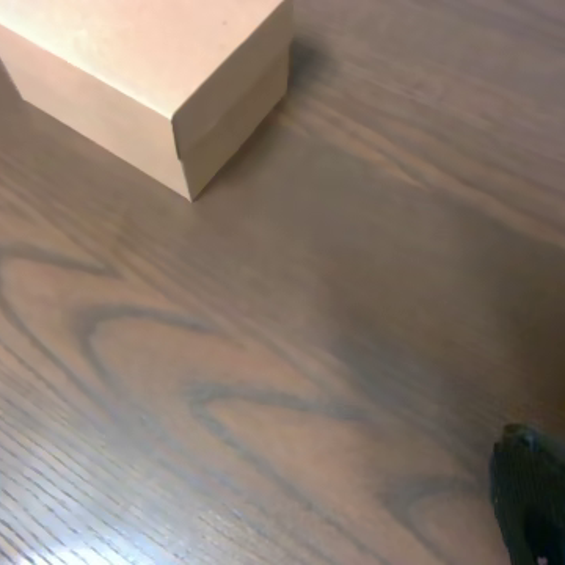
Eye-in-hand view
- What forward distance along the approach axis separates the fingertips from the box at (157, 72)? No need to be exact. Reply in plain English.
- The remaining forward travel before the fingers are even with the box at (157, 72) is 27 cm.
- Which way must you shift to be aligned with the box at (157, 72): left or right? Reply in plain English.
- For alignment with the box at (157, 72), the direction of travel is left.
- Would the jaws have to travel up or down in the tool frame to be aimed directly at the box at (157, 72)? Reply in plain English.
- For pointing at the box at (157, 72), the required vertical shift in the tool frame is up.
